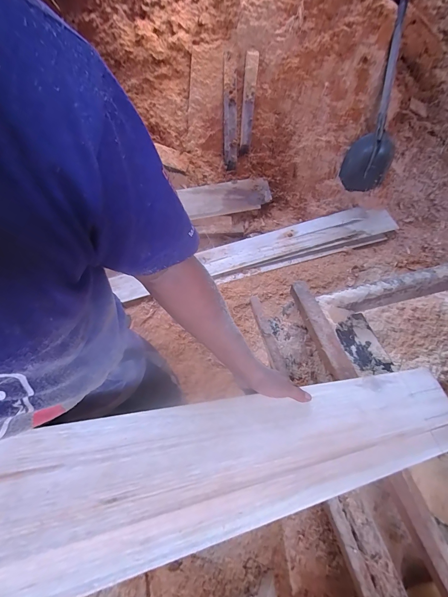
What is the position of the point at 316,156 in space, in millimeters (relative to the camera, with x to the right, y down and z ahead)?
(537, -821, 1670)

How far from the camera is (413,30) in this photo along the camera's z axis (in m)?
1.602

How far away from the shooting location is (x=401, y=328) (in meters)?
1.263

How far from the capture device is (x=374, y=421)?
560 millimetres

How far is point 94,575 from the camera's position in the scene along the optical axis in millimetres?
314

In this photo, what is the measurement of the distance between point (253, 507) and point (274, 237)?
1.386 meters

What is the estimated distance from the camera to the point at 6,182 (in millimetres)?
145

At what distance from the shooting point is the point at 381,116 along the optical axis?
5.380 ft

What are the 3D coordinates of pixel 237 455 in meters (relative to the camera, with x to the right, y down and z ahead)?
(0.020, 0.235, 0.432)

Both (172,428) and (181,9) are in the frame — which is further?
(181,9)

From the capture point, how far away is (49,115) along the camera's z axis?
14.0 cm

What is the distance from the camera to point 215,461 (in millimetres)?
419

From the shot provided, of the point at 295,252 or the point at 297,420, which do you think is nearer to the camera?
the point at 297,420

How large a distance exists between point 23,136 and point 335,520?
2.617ft

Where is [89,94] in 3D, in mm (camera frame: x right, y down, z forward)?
(-71, -107, 152)

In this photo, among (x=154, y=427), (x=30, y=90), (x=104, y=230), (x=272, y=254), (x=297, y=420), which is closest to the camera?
(x=30, y=90)

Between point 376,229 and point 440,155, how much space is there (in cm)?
69.9

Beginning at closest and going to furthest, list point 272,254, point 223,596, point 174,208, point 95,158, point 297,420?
point 95,158 → point 174,208 → point 297,420 → point 223,596 → point 272,254

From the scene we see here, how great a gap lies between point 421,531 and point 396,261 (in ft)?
4.325

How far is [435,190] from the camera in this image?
1.744 metres

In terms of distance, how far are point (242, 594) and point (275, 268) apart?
125.1cm

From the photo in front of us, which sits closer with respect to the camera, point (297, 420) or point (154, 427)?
point (154, 427)

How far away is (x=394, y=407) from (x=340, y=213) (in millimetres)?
1325
